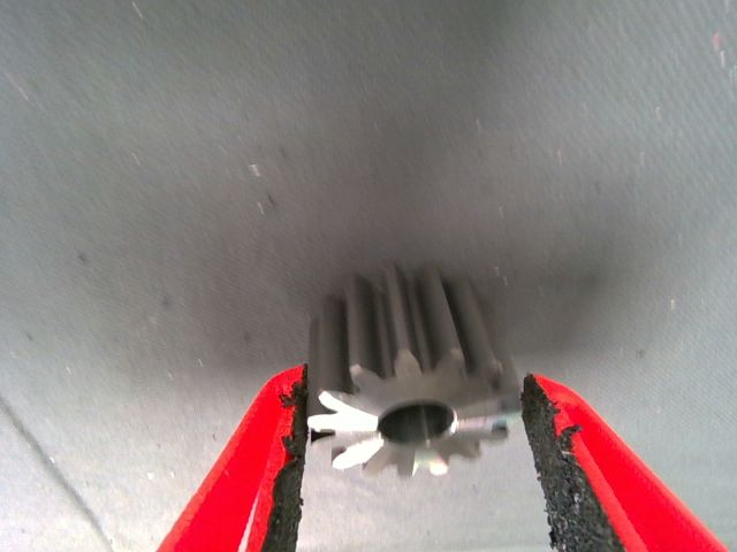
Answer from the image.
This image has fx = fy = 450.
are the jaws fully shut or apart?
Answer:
They're apart.
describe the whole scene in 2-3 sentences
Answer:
Two red fingers with rough, worn black pads come in from the bottom of the view, with a grey metal gear between them. The gear's toothed end face and round centre hole point towards the camera. Behind it is a grey, finely textured surface with small specks and marks, and a dark line at the lower left.
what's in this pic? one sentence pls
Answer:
A small grey toothed gear with a hole through its centre sits between two red gripper fingers, over a plain grey surface.
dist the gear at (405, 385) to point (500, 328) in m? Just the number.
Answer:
0.038
